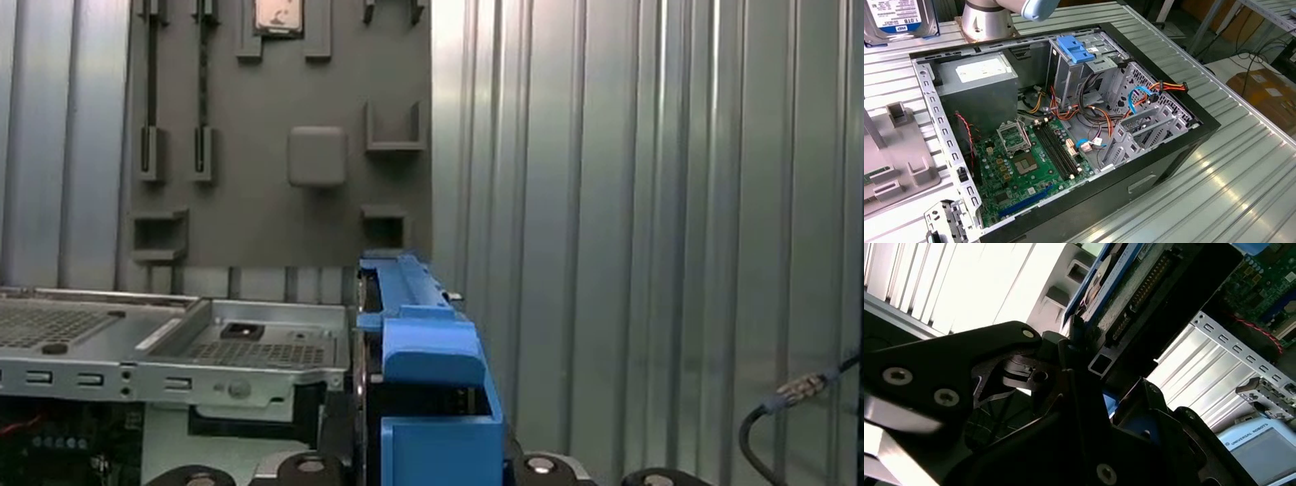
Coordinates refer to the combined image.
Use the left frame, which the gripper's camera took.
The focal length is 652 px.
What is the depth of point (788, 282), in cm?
46.6
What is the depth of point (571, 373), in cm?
45.8
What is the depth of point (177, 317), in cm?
37.2
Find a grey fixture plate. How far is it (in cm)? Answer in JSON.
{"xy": [287, 112], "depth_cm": 44.8}
